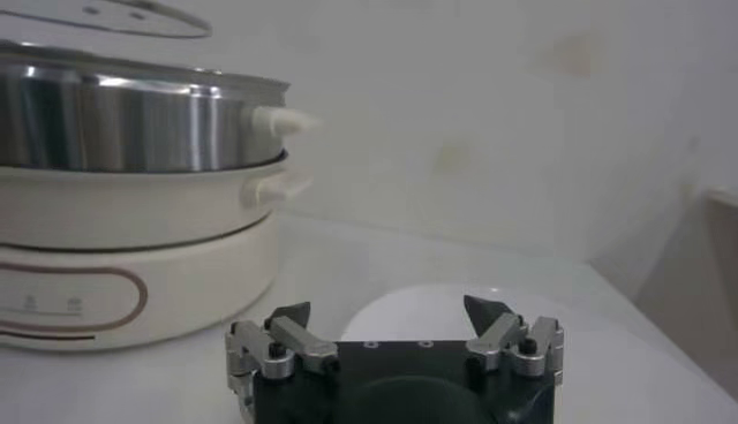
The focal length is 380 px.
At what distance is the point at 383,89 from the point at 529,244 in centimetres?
36.6

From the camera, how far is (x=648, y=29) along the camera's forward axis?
21.67 inches

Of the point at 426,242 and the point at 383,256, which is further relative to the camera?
the point at 426,242

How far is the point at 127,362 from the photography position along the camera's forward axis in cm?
29.7

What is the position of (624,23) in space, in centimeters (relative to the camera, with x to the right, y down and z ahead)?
(36.6, -28.1, 55.2)

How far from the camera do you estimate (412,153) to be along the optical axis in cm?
64.7

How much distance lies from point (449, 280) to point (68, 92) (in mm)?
439

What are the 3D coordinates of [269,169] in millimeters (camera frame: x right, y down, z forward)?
(-93, -42, 344)

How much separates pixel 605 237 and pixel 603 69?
0.27 meters

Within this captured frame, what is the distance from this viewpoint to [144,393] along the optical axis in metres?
0.27

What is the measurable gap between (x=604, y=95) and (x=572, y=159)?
0.10m

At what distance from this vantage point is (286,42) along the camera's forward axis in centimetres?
62.4

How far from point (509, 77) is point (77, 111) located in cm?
55.4

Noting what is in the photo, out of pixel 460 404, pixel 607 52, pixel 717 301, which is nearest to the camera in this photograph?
pixel 460 404

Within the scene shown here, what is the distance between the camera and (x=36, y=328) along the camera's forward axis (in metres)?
0.28

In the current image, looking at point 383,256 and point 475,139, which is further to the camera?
point 475,139

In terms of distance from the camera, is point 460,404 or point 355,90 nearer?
point 460,404

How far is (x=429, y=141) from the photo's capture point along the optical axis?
0.64 meters

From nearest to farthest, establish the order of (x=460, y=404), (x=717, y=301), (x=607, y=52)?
(x=460, y=404) → (x=607, y=52) → (x=717, y=301)

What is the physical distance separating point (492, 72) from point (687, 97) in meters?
0.29

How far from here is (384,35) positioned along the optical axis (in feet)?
1.97

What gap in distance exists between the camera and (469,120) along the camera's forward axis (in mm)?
620

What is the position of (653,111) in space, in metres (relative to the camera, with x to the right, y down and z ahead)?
(0.429, -0.161, 0.580)
